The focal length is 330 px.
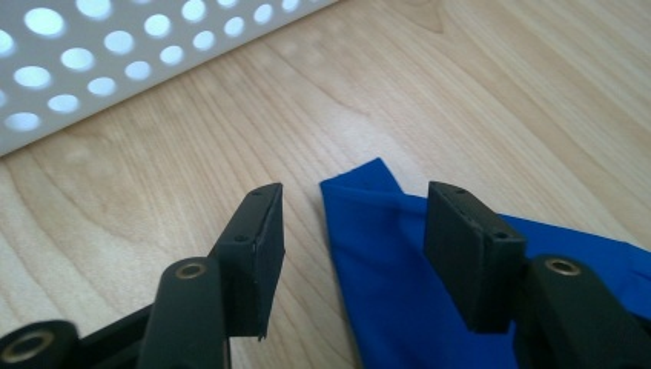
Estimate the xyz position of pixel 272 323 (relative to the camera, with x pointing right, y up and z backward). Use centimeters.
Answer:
(-1.7, -4.6, -11.2)

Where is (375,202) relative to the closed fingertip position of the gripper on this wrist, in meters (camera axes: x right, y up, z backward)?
(0.011, 0.002, -0.015)

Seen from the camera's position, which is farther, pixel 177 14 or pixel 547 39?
pixel 547 39

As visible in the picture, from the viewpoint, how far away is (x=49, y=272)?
114mm

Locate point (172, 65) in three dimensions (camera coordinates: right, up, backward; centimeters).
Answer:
(-6.2, 5.0, -13.7)

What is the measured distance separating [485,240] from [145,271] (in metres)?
0.109

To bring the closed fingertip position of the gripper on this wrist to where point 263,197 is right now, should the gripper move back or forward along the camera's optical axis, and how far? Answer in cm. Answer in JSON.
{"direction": "back", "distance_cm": 2.3}

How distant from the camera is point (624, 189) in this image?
0.454ft

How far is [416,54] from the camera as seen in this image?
16.0 cm

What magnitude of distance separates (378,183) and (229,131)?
0.065 meters

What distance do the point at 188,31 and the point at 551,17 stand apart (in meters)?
0.182

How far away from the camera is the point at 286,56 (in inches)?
6.12

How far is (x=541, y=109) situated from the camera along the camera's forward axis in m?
0.152

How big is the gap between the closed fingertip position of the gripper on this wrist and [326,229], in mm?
17

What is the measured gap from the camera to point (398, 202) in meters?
0.127

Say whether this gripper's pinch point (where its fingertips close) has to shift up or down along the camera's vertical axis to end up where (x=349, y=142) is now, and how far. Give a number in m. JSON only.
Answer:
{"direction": "up", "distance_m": 0.026}

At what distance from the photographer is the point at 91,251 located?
4.62 inches

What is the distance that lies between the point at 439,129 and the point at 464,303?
8.7 centimetres

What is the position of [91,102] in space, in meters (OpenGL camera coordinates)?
(-0.090, 0.032, -0.127)

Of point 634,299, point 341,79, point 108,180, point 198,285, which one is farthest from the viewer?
point 341,79

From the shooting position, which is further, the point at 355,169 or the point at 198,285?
the point at 355,169

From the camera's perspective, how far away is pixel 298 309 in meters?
0.114

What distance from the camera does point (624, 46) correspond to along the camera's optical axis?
17.0cm

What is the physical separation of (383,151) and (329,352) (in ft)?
0.258

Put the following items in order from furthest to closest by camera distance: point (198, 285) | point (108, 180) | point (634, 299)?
point (108, 180) → point (634, 299) → point (198, 285)

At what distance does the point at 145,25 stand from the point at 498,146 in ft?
0.476

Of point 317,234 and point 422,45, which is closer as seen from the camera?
point 317,234
